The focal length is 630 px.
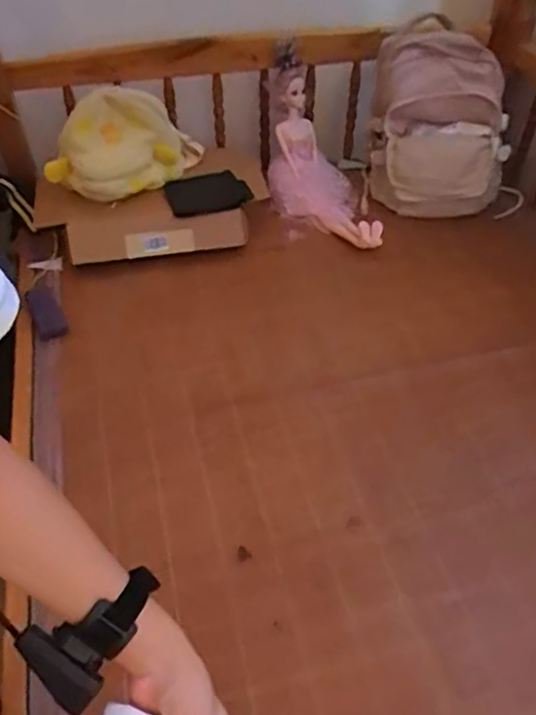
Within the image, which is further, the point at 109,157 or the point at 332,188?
the point at 332,188

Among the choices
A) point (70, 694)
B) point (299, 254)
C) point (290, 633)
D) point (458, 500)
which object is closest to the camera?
point (70, 694)

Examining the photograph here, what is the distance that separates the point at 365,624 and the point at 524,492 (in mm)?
341

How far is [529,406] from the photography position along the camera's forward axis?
1.068m

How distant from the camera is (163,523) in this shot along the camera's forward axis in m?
0.896

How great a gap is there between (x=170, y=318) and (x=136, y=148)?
0.346 metres

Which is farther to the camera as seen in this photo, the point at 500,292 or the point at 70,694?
the point at 500,292

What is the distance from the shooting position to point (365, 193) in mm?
1535

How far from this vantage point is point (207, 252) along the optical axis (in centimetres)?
139.0

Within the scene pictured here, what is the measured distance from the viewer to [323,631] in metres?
0.812

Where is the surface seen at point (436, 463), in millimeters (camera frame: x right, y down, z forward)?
(270, 170, 1003)

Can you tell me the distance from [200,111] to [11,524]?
127.8 cm

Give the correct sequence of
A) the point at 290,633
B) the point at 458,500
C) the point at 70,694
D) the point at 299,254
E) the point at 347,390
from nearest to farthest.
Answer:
1. the point at 70,694
2. the point at 290,633
3. the point at 458,500
4. the point at 347,390
5. the point at 299,254

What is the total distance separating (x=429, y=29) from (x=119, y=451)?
39.28 inches

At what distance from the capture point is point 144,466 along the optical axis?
98.4 centimetres

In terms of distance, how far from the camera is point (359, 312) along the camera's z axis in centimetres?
126.4

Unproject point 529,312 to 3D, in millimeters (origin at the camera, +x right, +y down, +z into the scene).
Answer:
(513, -88, 1230)

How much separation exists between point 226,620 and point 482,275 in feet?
2.927

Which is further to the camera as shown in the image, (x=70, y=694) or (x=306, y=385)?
(x=306, y=385)

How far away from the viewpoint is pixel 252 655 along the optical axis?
795 millimetres

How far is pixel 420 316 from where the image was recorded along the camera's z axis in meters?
1.224

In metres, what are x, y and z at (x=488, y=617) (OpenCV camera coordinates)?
(0.290, 0.342, 0.822)

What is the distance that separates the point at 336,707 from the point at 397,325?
69.4 centimetres
